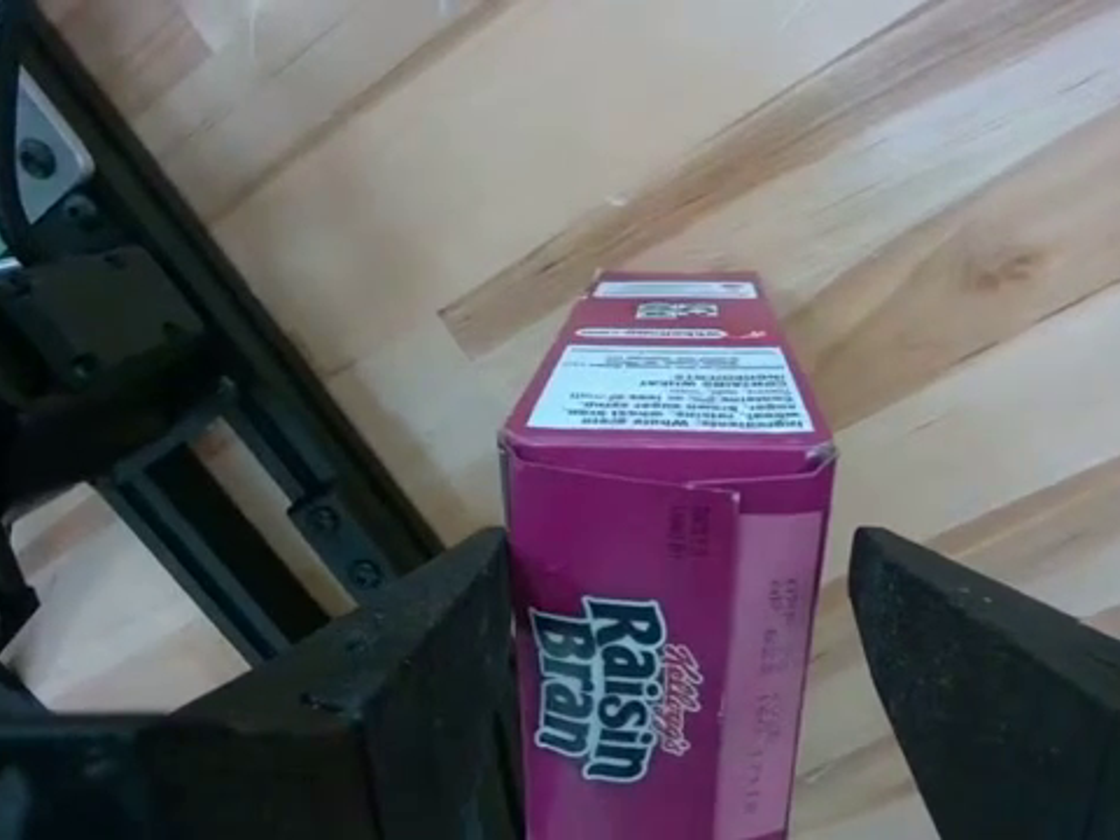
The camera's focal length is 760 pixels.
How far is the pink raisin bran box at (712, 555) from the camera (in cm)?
9.6
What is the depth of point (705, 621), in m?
0.095
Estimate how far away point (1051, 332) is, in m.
0.197
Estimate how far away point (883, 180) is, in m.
0.188
